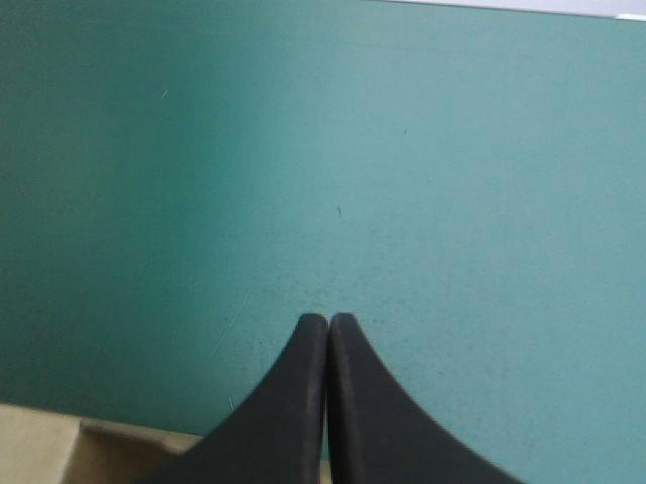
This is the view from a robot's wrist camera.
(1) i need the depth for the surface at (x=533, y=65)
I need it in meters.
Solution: 0.444 m.
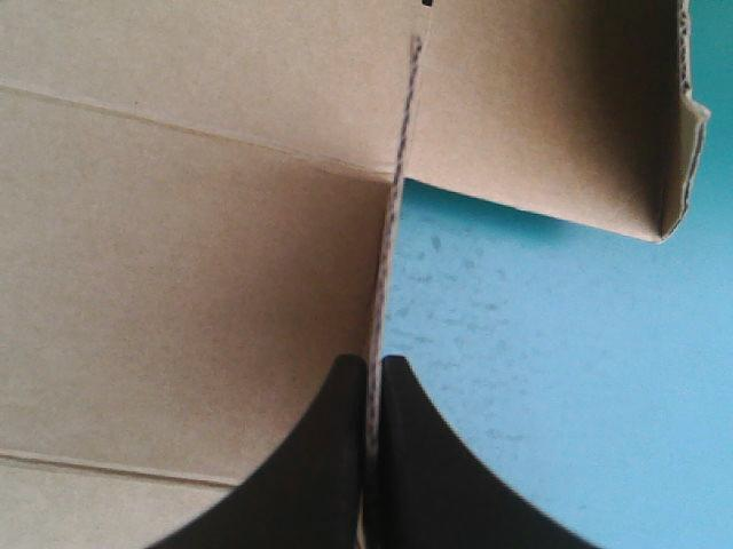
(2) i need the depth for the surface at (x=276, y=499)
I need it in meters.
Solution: 0.069 m.
